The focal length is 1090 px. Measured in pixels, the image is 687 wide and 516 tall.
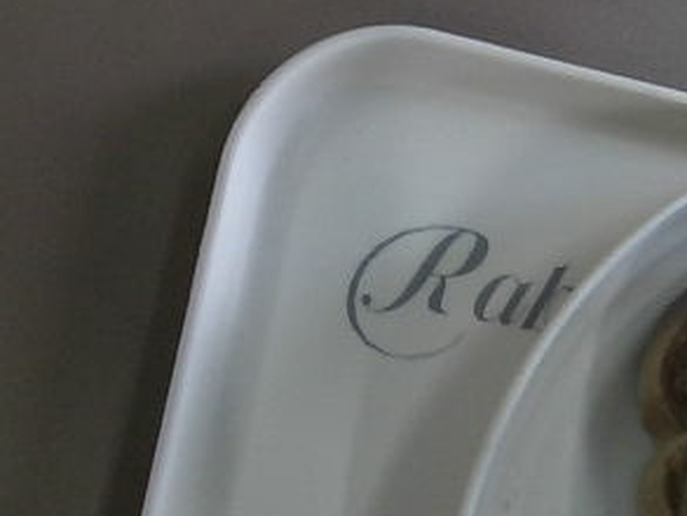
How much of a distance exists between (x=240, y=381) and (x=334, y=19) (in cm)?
7.3

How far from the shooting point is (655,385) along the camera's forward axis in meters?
0.202

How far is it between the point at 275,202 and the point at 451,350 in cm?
4.4

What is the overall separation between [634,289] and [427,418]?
0.153 feet

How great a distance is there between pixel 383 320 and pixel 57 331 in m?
0.059

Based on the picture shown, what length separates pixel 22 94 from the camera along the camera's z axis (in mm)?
208

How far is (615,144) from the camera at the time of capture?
22.2cm

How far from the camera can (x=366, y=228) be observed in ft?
0.694

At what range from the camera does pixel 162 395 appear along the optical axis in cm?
20.9

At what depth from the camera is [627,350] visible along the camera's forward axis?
0.209 m

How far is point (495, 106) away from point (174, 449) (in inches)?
3.50

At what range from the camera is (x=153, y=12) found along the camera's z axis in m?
0.213

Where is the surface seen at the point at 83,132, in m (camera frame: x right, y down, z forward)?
(-0.048, -0.024, 0.209)

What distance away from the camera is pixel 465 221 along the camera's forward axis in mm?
215

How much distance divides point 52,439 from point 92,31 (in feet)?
0.247

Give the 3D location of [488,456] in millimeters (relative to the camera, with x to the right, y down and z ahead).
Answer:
(26, 35, 199)

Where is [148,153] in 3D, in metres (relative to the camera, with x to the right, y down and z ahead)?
(-0.037, -0.020, 0.211)

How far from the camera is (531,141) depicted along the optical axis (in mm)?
218
